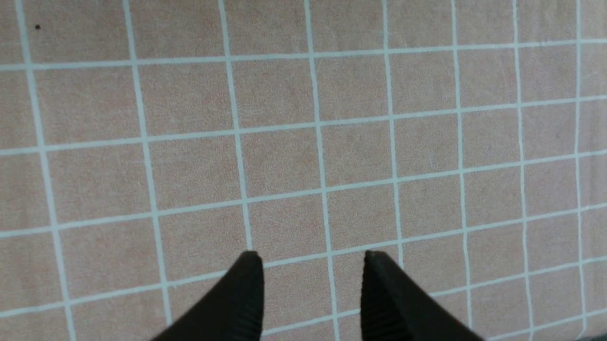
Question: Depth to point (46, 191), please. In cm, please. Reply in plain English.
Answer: It's 22.0 centimeters away.

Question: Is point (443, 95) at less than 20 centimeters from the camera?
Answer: no

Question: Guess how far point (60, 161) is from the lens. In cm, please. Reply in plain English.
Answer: Roughly 22.1 centimeters.

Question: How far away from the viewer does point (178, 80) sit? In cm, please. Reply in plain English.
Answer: It's roughly 23.6 centimeters from the lens.

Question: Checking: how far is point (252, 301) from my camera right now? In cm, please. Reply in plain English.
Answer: 10.4 centimeters from the camera.

